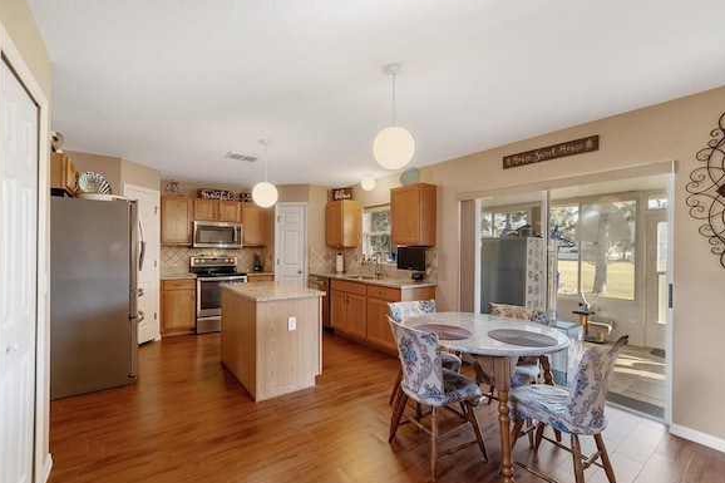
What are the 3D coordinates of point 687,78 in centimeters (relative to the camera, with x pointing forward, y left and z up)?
(235, -218, 109)

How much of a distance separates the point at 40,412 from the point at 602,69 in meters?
3.90

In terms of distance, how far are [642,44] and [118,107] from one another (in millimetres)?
3686

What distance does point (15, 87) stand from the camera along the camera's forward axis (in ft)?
4.58

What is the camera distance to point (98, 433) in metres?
2.26

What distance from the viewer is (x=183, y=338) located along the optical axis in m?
4.82

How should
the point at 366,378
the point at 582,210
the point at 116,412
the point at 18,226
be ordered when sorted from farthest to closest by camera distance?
the point at 582,210 → the point at 366,378 → the point at 116,412 → the point at 18,226

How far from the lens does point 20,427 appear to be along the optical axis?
56.8 inches

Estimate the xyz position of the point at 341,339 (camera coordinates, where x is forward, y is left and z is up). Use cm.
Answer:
(504, 34, -151)

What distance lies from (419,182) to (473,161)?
75 cm

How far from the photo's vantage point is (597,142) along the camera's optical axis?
3.04 meters

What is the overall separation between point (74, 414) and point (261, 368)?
1.48 metres

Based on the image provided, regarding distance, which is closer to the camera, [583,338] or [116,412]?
[116,412]

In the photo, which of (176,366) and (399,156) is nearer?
(399,156)

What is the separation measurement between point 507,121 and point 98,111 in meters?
3.58

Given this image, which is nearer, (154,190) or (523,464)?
(523,464)

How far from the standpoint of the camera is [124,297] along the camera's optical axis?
9.94 ft

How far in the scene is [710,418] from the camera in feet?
7.98

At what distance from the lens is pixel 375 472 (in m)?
1.98

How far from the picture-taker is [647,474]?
2054 mm

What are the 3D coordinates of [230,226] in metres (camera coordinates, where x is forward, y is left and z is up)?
(5.76, 2.37, 0.26)

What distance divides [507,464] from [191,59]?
3.03 m

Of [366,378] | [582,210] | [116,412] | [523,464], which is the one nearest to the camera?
[523,464]
